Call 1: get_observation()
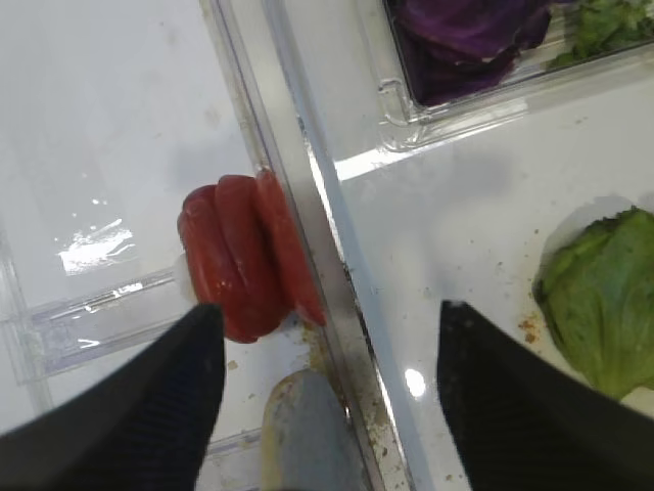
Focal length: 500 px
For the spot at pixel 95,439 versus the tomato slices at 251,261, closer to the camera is the spot at pixel 95,439.
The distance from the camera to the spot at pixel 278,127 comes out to 29cm.
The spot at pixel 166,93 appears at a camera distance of 30cm.
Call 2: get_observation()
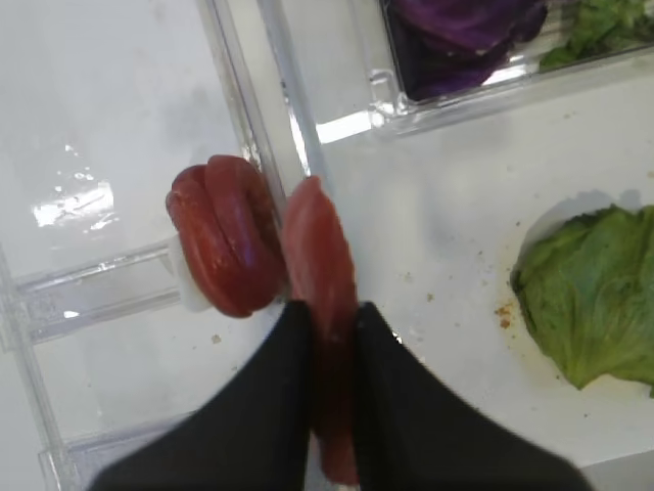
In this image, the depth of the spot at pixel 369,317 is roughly 11cm.
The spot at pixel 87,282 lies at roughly 30cm from the camera.
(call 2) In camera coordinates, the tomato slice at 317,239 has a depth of 11cm.
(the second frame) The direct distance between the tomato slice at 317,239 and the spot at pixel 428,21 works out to 18cm.
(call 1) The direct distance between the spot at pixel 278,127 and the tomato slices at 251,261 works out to 9cm.
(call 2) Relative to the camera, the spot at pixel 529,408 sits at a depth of 28cm.
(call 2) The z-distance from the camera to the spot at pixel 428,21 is 25cm.
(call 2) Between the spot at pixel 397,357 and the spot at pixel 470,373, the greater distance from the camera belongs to the spot at pixel 470,373.
